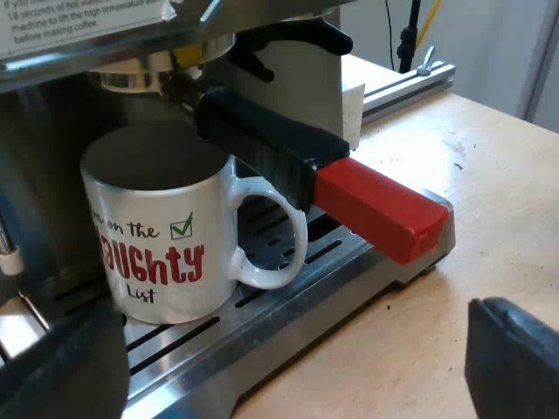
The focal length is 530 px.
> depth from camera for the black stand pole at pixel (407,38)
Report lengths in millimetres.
1092 mm
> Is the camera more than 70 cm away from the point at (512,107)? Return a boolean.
True
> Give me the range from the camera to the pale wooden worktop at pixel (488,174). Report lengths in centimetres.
56.6 cm
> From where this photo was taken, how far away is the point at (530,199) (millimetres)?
529 mm
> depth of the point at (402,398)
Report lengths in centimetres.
34.2 cm
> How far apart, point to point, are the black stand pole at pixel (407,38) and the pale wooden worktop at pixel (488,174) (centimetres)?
61.9 cm
